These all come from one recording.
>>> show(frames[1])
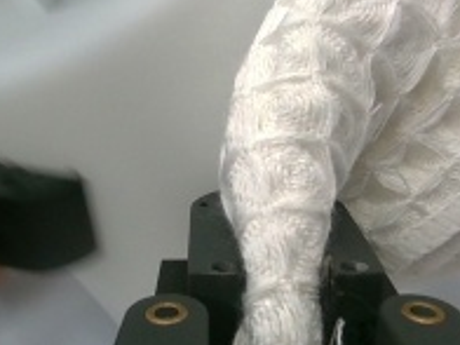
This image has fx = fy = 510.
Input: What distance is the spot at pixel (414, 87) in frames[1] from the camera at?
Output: about 3.7 inches
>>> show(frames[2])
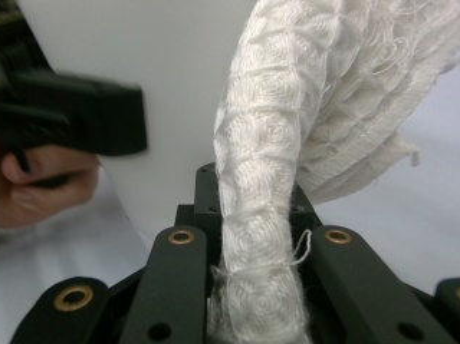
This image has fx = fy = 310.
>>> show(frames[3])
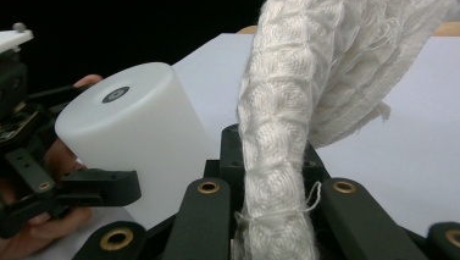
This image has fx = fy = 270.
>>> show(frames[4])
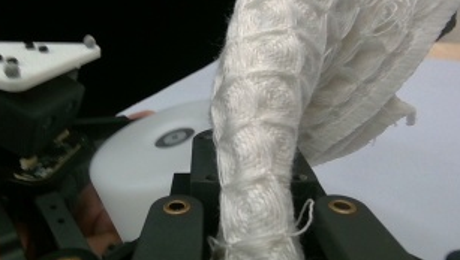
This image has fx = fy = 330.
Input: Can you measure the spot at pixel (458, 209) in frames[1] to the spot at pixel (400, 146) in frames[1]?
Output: about 0.6 inches
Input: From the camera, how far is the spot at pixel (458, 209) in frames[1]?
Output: about 3.9 inches
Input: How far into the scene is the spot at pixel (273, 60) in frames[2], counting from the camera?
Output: about 3.0 inches
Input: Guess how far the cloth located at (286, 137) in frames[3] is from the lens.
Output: about 2.7 inches
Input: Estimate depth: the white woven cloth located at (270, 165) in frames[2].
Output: about 2.8 inches
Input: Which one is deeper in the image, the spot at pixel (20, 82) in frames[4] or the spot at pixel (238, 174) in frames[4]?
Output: the spot at pixel (20, 82) in frames[4]
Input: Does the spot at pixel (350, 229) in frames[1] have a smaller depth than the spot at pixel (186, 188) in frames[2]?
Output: yes
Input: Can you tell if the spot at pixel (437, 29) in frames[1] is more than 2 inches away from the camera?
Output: yes
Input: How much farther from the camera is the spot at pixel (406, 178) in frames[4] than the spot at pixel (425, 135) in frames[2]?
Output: 1.8 inches
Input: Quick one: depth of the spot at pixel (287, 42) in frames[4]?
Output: about 3.0 inches
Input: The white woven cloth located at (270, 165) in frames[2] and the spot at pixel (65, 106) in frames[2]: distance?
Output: about 2.4 inches
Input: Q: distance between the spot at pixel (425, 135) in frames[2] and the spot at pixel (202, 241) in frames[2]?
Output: about 7.9 inches
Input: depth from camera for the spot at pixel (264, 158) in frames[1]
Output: about 3.3 inches
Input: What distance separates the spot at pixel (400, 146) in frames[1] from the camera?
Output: about 4.0 inches
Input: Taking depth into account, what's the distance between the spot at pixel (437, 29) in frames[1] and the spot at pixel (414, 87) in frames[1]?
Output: about 0.4 inches
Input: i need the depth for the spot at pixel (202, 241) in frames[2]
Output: about 2.8 inches
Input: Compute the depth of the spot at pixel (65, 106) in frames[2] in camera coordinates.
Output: about 3.5 inches
